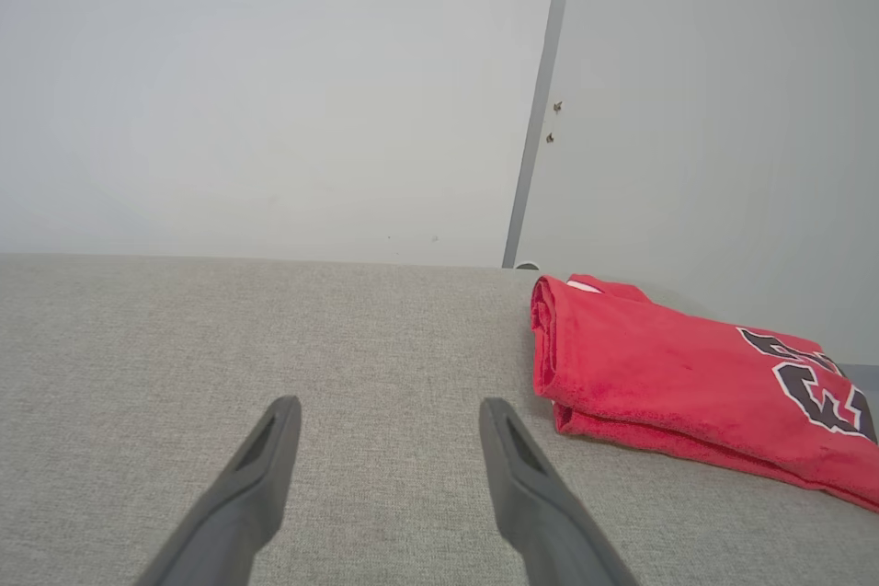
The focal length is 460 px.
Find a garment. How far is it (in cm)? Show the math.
Location: (680, 384)
Endpoints: (536, 343), (874, 430)
Size in pixels = √((874 - 536)² + (430 - 343)²) = 349 px
True size ≈ 19.7 cm
Distance from the camera = focal length · true size / size in pixels = 460 · 19.7 / 349 = 26.0 cm
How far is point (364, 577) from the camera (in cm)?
18.8
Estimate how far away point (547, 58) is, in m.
0.55
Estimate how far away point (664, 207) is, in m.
0.66
